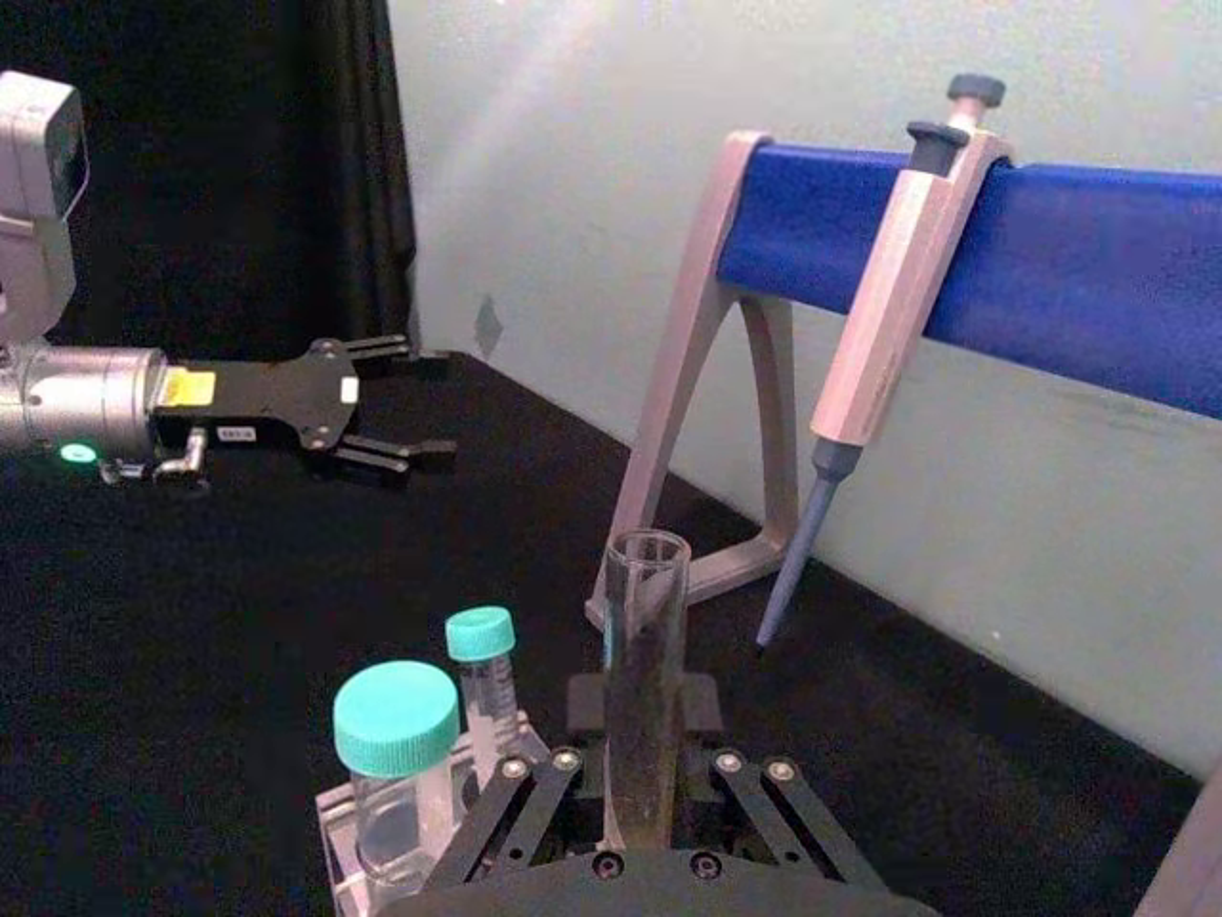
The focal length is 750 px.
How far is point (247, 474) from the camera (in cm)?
61.7
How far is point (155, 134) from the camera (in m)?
0.831
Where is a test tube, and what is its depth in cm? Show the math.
Pixel: (631, 686)
Opposite edges: (606, 687), (680, 690)
Apparent size = √((680 - 606)² + (690 - 687)²) = 74 px
Actual size ≈ 1.4 cm
Depth = focal length · actual size / apparent size = 750 · 1.4 / 74 = 14.2 cm
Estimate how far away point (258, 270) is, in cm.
94.3
